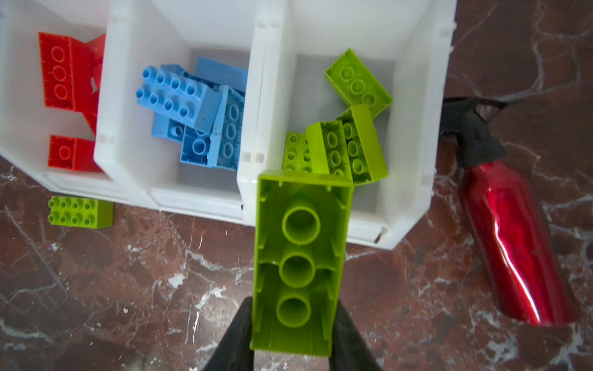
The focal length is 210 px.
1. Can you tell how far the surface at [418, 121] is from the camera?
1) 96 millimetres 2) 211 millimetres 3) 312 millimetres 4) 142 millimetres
4
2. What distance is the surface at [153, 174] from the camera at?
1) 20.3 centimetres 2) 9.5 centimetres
1
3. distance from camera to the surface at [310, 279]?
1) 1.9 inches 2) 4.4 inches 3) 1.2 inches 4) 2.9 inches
4
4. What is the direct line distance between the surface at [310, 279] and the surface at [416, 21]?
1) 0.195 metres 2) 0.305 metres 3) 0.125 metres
1
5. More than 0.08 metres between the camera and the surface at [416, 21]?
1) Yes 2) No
1
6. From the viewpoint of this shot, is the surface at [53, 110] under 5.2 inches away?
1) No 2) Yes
1
